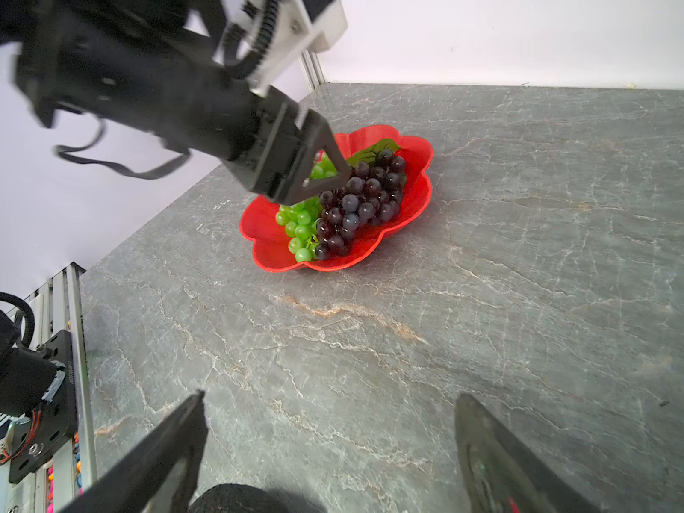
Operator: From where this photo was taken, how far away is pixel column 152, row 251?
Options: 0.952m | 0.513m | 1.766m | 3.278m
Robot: 0.513m
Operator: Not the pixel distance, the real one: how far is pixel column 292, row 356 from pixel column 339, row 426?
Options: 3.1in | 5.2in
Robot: 3.1in
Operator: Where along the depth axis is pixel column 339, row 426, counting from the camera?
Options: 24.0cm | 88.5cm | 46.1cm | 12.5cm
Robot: 24.0cm
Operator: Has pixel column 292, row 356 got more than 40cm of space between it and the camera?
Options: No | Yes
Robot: No
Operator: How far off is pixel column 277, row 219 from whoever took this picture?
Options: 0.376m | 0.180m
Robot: 0.376m
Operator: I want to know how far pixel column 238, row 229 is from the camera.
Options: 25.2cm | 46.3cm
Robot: 46.3cm
